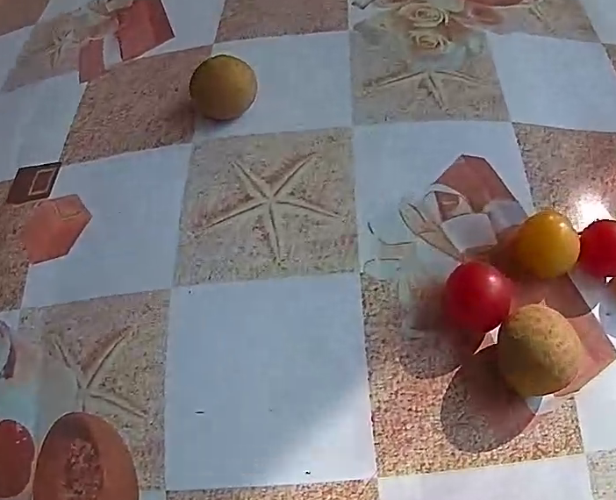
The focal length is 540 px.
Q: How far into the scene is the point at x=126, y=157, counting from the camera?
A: 0.217 m
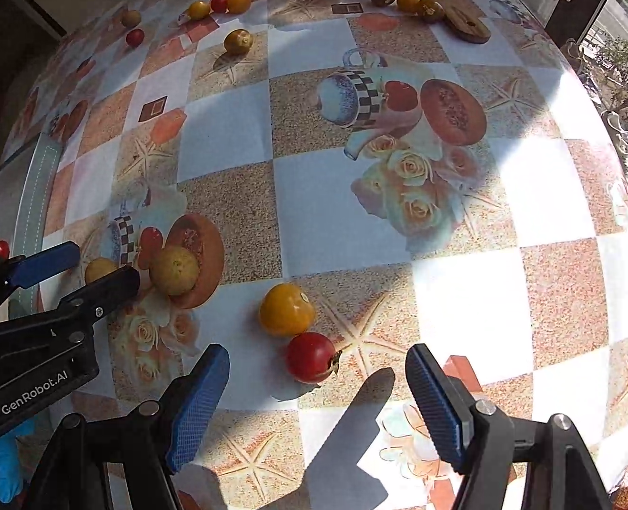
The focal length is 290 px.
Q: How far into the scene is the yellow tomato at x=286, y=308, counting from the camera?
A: 0.122 m
